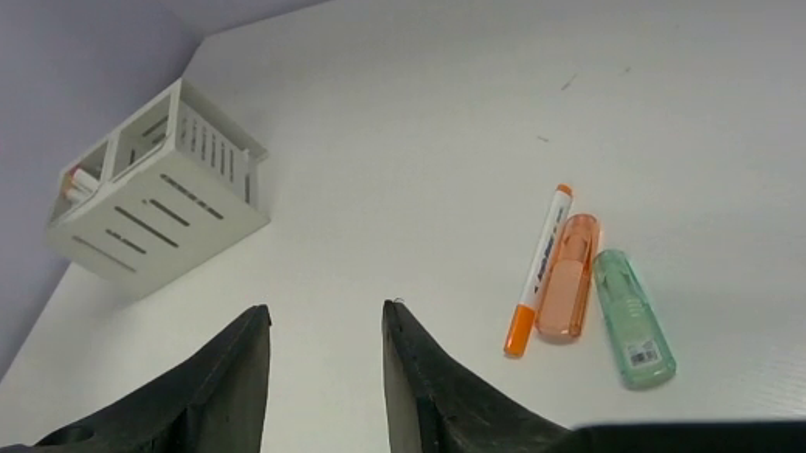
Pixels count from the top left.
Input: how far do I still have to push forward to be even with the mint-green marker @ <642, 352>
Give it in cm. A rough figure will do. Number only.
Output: 8
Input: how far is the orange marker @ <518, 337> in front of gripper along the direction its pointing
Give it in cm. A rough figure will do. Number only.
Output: 11
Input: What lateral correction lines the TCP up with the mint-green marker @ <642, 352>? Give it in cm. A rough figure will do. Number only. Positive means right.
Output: 16
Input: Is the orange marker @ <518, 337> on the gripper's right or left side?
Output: right
